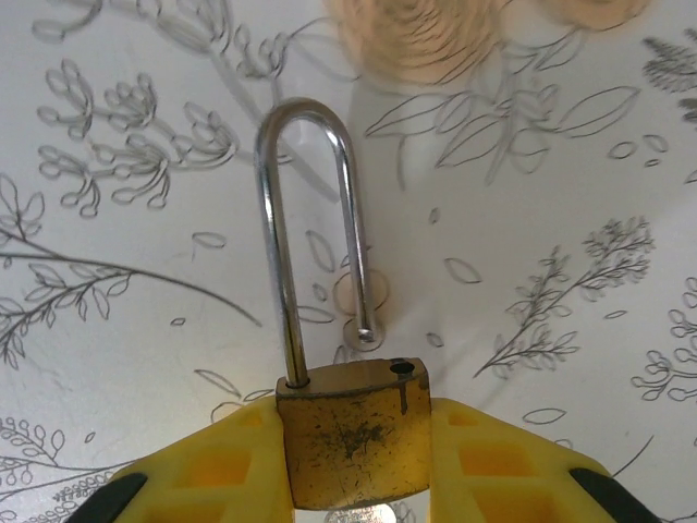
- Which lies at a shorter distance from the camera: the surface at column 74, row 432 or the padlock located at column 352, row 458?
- the padlock located at column 352, row 458
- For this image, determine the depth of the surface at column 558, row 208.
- 10.0 centimetres
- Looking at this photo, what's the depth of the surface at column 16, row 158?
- 8.5 centimetres
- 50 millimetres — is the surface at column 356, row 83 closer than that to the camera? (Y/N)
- N
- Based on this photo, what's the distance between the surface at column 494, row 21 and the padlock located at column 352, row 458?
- 9.3 centimetres
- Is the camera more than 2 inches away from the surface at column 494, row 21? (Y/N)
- Y
